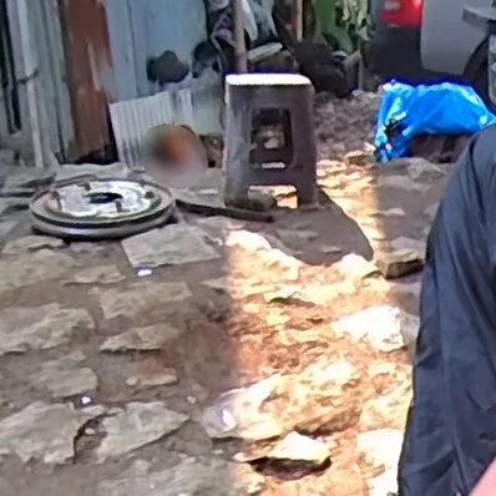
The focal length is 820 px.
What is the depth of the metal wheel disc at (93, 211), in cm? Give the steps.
Edge pixels: (28, 207), (176, 207)
True size ≈ 32.7 cm
Size in the image = 176 - 28 = 148 px
Depth = focal length * true size / size in the image = 820 * 32.7 / 148 = 181.2 cm
